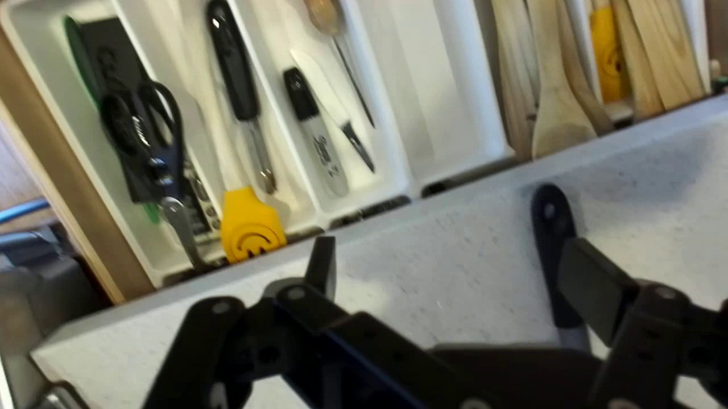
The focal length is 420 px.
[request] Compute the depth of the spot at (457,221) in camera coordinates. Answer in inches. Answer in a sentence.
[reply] From the lens, the spot at (457,221) is about 11.8 inches away.
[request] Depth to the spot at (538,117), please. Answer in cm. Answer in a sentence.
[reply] The spot at (538,117) has a depth from the camera of 37.6 centimeters.
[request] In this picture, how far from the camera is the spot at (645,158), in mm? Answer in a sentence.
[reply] Measured from the camera, the spot at (645,158) is 286 millimeters away.
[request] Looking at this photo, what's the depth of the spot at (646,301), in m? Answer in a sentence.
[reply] The spot at (646,301) sits 0.110 meters from the camera.
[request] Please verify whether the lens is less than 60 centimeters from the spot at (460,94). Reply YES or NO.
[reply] YES.
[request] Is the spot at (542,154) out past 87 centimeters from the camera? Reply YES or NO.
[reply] NO.
